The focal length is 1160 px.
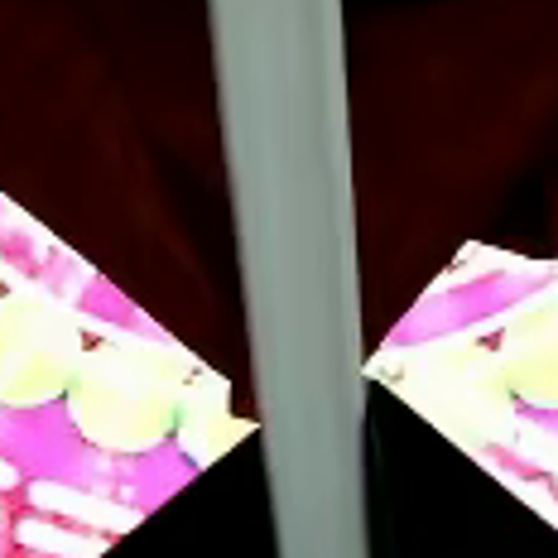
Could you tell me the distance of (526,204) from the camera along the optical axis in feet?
1.151

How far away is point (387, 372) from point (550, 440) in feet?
0.186

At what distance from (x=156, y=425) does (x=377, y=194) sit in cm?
10.1

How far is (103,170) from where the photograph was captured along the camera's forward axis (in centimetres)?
35.5

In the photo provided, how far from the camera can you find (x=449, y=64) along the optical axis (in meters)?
0.341

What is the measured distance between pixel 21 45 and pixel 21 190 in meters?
0.044

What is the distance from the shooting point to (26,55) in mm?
353

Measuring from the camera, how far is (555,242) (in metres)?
0.350

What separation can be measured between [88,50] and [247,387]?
11.5 centimetres

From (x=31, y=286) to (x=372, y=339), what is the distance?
0.108 meters

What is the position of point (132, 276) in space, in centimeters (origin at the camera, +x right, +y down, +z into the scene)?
(-4.5, -0.1, 35.7)

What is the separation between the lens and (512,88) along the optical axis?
13.18 inches

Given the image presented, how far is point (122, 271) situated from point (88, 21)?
0.252 feet

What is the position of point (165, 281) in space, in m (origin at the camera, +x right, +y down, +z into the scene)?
(-0.035, 0.001, 0.357)

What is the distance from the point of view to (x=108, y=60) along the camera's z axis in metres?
0.352

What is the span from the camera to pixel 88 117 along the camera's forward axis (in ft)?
1.161

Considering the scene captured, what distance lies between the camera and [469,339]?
1.193ft

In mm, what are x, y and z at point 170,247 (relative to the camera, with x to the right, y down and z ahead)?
(-33, -10, 355)
